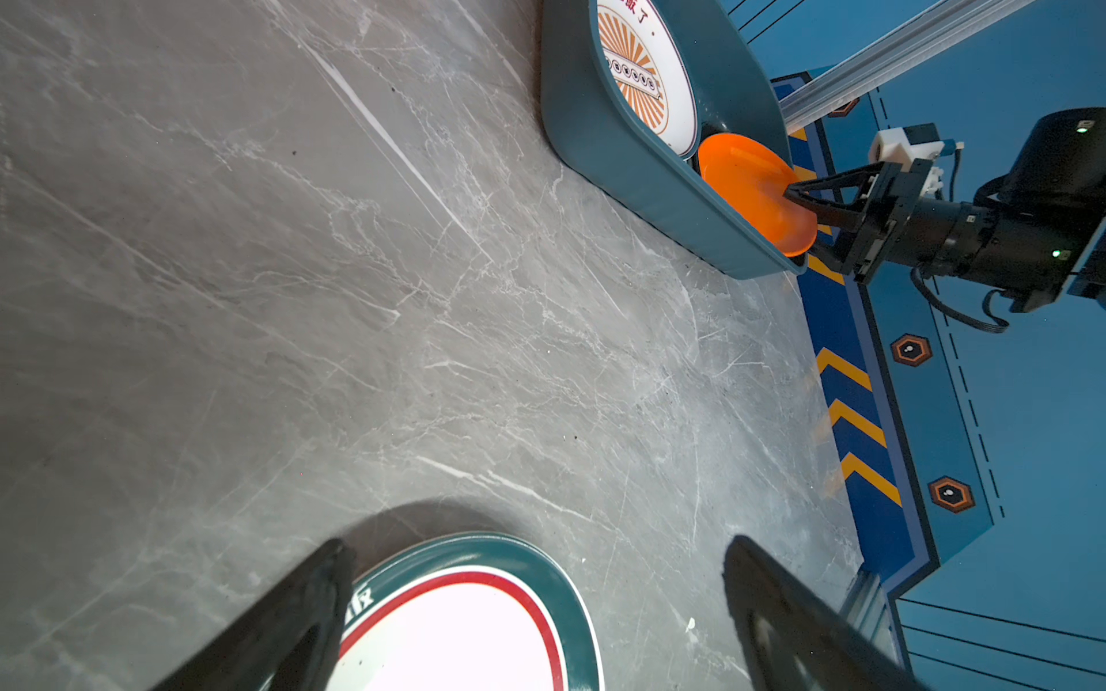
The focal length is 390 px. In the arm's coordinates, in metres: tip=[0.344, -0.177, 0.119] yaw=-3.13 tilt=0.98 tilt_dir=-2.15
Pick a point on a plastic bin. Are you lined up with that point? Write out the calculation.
Plastic bin: pixel (601, 137)
Spot straight below the gripper: (382, 520)
Error right in the image: about 0.103 m
Error up in the image: about 0.216 m
Image right, in the arm's axes = (cos(yaw), sin(yaw)) = (cos(-3.13), sin(-3.13)) = (-1.000, -0.012)
Image up, in the arm's axes = (-sin(yaw), cos(yaw)) = (0.012, -1.000)
Move = error right * image right + error up * image up = 0.103 * (-1.000, -0.012) + 0.216 * (0.012, -1.000) = (-0.100, -0.217) m
Target = tip + move = (0.344, -0.177) + (-0.100, -0.217) = (0.244, -0.394) m
Distance to move = sqrt((-0.100)^2 + (-0.217)^2) = 0.239 m
Lined up (within 0.02 m)? 0.239 >= 0.02, so no
